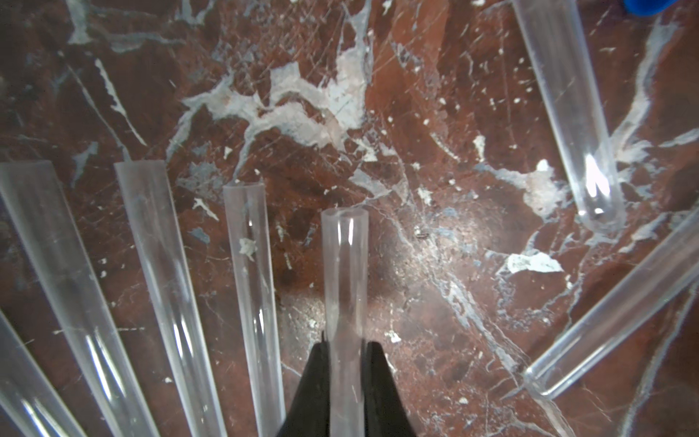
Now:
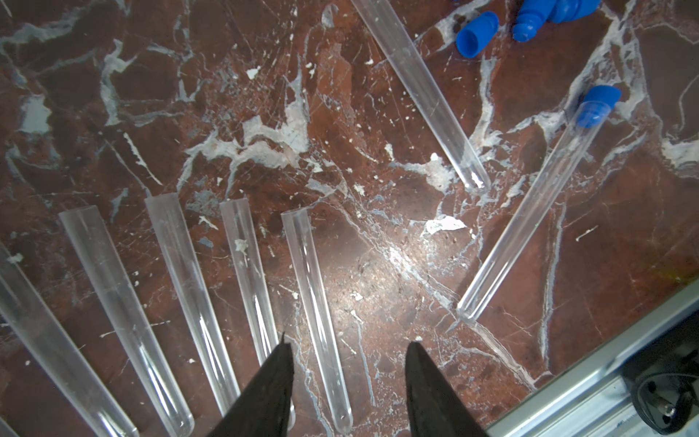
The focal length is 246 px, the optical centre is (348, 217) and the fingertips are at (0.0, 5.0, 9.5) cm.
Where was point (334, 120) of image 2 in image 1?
[408, 87]
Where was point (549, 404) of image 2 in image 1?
out of view
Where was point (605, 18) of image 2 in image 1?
out of view
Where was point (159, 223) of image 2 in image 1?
[136, 199]
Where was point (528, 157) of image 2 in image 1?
[679, 188]
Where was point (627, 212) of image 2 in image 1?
out of view
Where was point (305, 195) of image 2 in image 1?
[347, 192]
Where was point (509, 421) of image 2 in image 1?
out of view
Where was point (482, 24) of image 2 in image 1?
out of view
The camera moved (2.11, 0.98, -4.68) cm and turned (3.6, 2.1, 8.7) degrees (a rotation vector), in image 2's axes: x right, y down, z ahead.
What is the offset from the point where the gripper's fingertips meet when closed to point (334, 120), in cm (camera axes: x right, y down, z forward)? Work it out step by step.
Match in image 1: (408, 87)
Lens distortion: small
Without the rotation = (408, 87) rotated by (-3.6, -2.1, -8.7) degrees = (378, 100)
Shift in x = 378 − 334 = 44 px
Pixels from centre = 378 − 348 = 30 px
Depth = (focal length × move right − pixels from centre × move ahead) ÷ shift = (246 × 2.11 − 30 × (-4.68)) ÷ 44 = (519.06 − (-140.4)) ÷ 44 = 659.46 ÷ 44 = 15.0 cm
Right of the camera ≈ -0.8 cm
Down from the camera ≈ -5.5 cm
Offset = (right, down, depth) − fingertips = (-0.8, -5.5, 15.0) − (0.0, 5.0, 9.5) = (-0.8, -10.5, 5.5) cm
Would the fingertips close on that exact spot? no
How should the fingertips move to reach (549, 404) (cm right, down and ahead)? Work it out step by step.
Match in image 1: out of view, so can't triangulate
Estimated depth ≈ 19.6 cm
Right of the camera ≈ 16.1 cm
Down from the camera ≈ 14.0 cm
Offset = (right, down, depth) − fingertips = (16.1, 14.0, 19.6) − (0.0, 5.0, 9.5) = (16.1, 9.0, 10.1) cm
Would the fingertips close on that exact spot? no
